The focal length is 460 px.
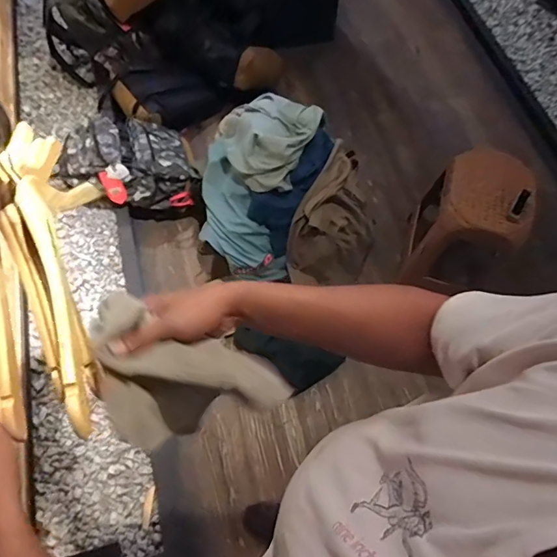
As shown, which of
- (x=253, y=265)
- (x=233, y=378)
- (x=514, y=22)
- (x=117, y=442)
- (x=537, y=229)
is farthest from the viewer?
(x=514, y=22)

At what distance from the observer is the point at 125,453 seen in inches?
53.18

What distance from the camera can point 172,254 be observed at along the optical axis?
1.730 meters

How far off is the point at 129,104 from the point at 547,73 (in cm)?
185.3

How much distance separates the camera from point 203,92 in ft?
6.148

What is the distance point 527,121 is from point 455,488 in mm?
2109

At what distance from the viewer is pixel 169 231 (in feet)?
5.809

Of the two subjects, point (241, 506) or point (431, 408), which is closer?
point (431, 408)

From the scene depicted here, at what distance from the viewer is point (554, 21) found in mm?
2250

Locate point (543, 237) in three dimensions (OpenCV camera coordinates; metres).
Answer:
(0.988, -0.152, 1.703)

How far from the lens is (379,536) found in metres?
0.340

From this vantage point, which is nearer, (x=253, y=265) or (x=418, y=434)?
(x=418, y=434)

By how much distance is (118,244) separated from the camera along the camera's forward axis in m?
1.643

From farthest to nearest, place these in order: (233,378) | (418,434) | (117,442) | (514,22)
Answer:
1. (514,22)
2. (117,442)
3. (233,378)
4. (418,434)

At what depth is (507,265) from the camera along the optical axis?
1.689 metres

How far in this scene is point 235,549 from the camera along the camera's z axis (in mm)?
1333

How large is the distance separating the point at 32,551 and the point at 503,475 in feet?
1.175

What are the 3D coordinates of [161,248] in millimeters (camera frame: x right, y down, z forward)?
(-444, -113, 1738)

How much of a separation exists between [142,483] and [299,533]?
107.0cm

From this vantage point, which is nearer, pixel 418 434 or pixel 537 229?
pixel 418 434

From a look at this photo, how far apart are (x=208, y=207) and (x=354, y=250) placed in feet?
1.718

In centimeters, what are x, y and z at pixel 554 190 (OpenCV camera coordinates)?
(108.4, -34.4, 179.7)

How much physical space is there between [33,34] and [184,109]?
2.699 feet
